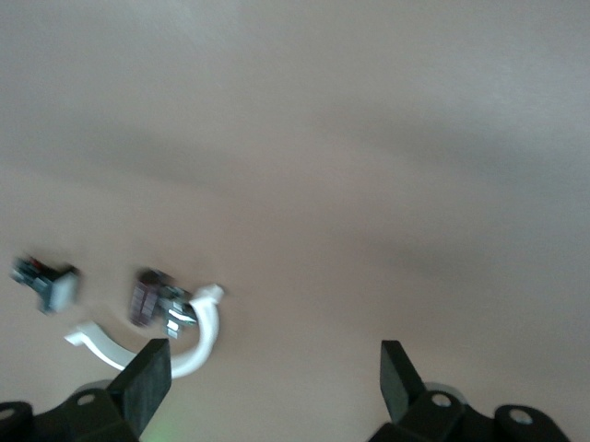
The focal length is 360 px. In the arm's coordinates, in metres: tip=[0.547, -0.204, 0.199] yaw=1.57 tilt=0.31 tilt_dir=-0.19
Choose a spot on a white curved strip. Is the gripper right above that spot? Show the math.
White curved strip: at (208, 335)
Spot straight below the gripper: (299, 209)
Error right in the image ≈ -0.104 m
Error up in the image ≈ -0.146 m
Image right, in the arm's axes = (cos(yaw), sin(yaw)) = (cos(1.57), sin(1.57)) = (0.001, 1.000)
Image up, in the arm's axes = (-sin(yaw), cos(yaw)) = (-1.000, 0.001)
Move = error right · image right + error up · image up = -0.104 · (0.001, 1.000) + (-0.146) · (-1.000, 0.001) = (0.146, -0.104) m
Goal = tip + move = (0.547, -0.204) + (0.146, -0.104) = (0.693, -0.308) m
Length of the move = √(0.146² + (-0.104)²) = 0.179 m
Lined up (within 0.02 m)? 0.179 ≥ 0.02, so no
